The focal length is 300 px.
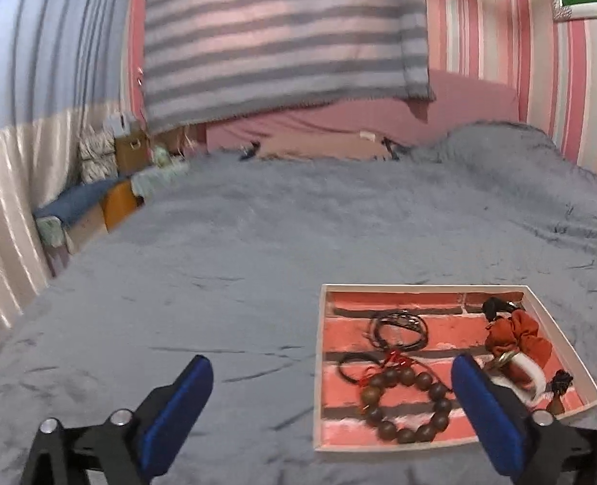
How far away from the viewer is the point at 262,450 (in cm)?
22.4

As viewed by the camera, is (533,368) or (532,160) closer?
(533,368)

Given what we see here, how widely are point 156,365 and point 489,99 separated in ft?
6.80

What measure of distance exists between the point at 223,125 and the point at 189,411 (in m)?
1.80

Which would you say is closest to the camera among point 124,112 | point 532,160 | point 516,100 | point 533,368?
point 533,368

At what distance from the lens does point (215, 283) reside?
48.3cm

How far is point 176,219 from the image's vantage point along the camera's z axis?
75.3 cm

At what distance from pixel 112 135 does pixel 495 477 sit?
7.121 feet

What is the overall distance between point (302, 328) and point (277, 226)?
1.118 ft

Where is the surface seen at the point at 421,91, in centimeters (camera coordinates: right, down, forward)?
(63.7, -83.9, 137.5)

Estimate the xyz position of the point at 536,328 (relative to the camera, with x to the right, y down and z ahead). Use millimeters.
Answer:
(310, 108, 285)

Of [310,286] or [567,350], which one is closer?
[567,350]

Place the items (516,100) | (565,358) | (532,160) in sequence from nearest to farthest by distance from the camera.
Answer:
(565,358)
(532,160)
(516,100)

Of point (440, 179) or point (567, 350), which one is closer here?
point (567, 350)

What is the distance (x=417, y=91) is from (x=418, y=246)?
1.25 metres

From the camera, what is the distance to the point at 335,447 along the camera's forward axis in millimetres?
195

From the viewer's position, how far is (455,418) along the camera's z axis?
23.1 cm

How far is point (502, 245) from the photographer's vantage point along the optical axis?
55.9 centimetres

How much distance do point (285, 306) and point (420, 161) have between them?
119.4 centimetres

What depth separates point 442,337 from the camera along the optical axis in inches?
13.34

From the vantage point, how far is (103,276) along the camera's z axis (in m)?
0.52

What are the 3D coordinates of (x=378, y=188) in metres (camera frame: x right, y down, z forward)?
(0.252, -0.177, 0.924)

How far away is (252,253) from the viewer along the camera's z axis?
568 millimetres
